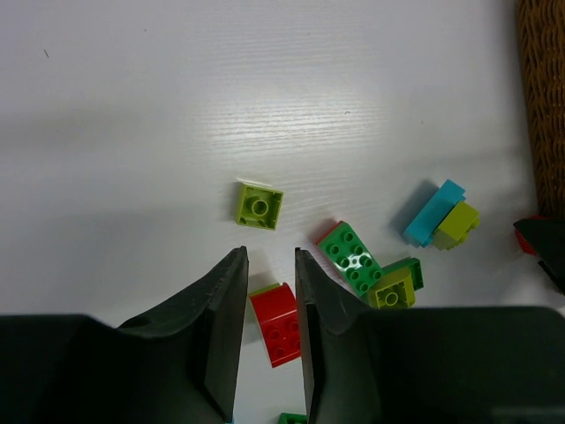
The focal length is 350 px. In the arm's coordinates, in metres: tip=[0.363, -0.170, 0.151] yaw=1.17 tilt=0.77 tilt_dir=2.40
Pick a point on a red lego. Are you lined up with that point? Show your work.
Red lego: pixel (274, 305)
Where the gripper would land if it went straight down: (223, 210)
Offset right in the image ≈ 0.028 m
Offset up in the image ≈ -0.067 m
Image right, in the arm's axes = (cos(yaw), sin(yaw)) = (cos(1.17), sin(1.17)) = (0.390, 0.921)
Image up, in the arm's axes = (-sin(yaw), cos(yaw)) = (-0.921, 0.390)
Move = offset right × image right + offset up × image up = 0.028 × (0.390, 0.921) + (-0.067) × (-0.921, 0.390) = (0.073, 0.000) m
Target = tip + move = (0.363, -0.170) + (0.073, 0.000) = (0.436, -0.170) m
Length of the move = √(0.073² + 0.000²) = 0.073 m
Lined up (within 0.02 m)? 0.073 ≥ 0.02, so no
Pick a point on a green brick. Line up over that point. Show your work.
Green brick: pixel (342, 246)
Where the gripper would land if it went straight down: (223, 210)
Offset right in the image ≈ 0.094 m
Offset up in the image ≈ -0.033 m
Image right, in the arm's axes = (cos(yaw), sin(yaw)) = (cos(1.17), sin(1.17)) = (0.390, 0.921)
Image up, in the arm's axes = (-sin(yaw), cos(yaw)) = (-0.921, 0.390)
Move = offset right × image right + offset up × image up = 0.094 × (0.390, 0.921) + (-0.033) × (-0.921, 0.390) = (0.067, 0.074) m
Target = tip + move = (0.363, -0.170) + (0.067, 0.074) = (0.430, -0.096) m
Length of the move = √(0.067² + 0.074²) = 0.100 m
Lined up already (within 0.02 m)? 0.100 ≥ 0.02, so no
